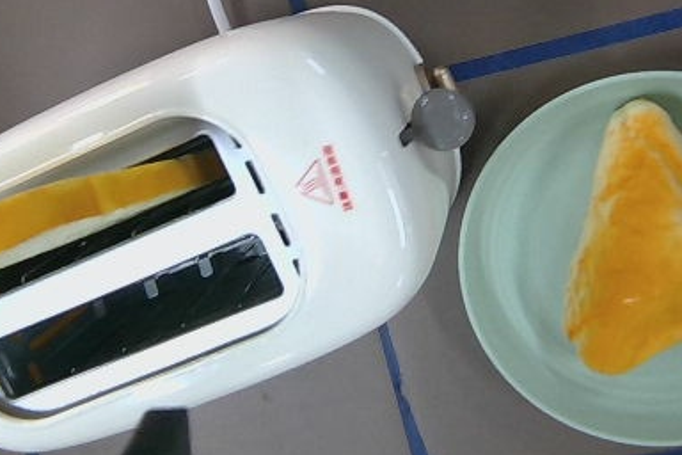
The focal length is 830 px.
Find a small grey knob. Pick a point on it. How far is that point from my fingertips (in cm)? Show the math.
Where the fingertips would meet: pixel (435, 420), depth ≈ 16.0 cm
Small grey knob: pixel (444, 121), depth ≈ 31.2 cm
Forward = object depth − fingertip depth = 31.2 − 16.0 = 15.2 cm
Right of the fingertips ≈ 1.5 cm
Down from the fingertips ≈ -5.8 cm
Total distance = √(forward² + right² + down²) = √(15.2² + 1.5² + (-5.8)²) = 16.3 cm
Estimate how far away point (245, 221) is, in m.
0.307
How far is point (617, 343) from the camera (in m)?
0.414
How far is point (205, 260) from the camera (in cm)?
34.1
